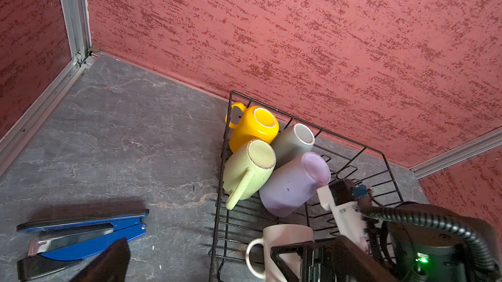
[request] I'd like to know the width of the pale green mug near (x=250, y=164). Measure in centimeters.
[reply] 7.5 cm
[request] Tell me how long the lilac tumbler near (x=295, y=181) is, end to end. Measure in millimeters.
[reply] 142 mm
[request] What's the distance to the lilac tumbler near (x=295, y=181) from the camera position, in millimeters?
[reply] 355 mm
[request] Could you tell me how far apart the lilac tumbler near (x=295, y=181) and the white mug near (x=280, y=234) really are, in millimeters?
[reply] 84 mm
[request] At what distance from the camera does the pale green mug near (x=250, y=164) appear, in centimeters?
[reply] 34.2 cm
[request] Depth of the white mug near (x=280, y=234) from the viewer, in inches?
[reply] 12.8 in
